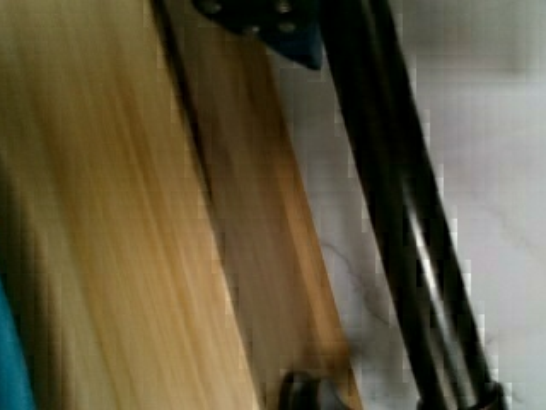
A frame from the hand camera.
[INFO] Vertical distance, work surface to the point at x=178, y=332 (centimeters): 13.2
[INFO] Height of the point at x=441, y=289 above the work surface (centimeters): 9.0
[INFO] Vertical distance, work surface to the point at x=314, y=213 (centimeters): 0.0
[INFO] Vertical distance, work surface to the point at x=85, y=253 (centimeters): 13.2
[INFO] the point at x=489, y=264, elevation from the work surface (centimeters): 0.0
